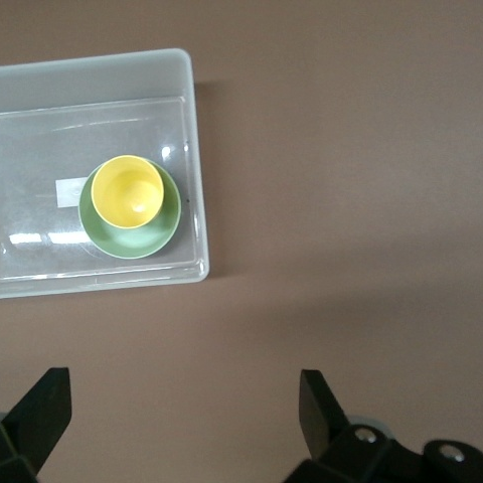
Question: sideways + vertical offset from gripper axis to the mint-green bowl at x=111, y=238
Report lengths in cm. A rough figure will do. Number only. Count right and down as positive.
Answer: -11, -4

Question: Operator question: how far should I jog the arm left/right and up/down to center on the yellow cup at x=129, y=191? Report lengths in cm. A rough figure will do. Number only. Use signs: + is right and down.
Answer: -8, -10

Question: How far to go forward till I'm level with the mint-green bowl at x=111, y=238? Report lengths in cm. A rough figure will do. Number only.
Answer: 33

